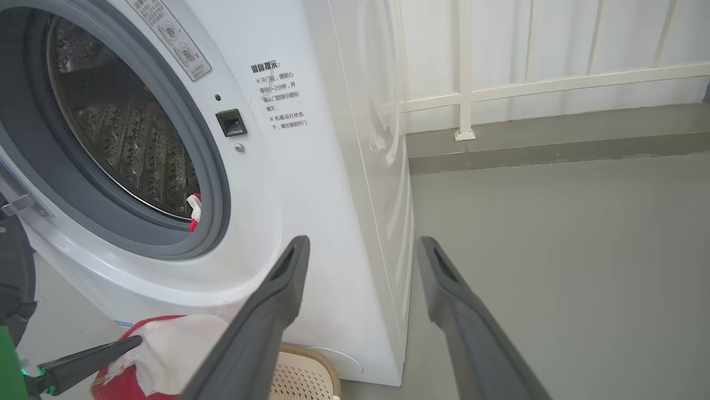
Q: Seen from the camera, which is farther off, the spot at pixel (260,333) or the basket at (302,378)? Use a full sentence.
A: Of the spot at pixel (260,333) and the basket at (302,378), the more distant from the viewpoint is the basket at (302,378).
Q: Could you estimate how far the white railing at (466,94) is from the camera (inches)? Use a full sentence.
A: Along the camera's viewing axis, the white railing at (466,94) is 34.9 in out.
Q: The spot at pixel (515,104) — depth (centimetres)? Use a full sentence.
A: The spot at pixel (515,104) lies at roughly 98.5 cm from the camera.
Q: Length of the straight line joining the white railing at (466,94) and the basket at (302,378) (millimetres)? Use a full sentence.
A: The distance from the white railing at (466,94) to the basket at (302,378) is 903 mm.
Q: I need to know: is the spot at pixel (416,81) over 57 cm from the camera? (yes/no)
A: yes
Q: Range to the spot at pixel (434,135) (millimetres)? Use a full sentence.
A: The distance from the camera to the spot at pixel (434,135) is 1075 mm.
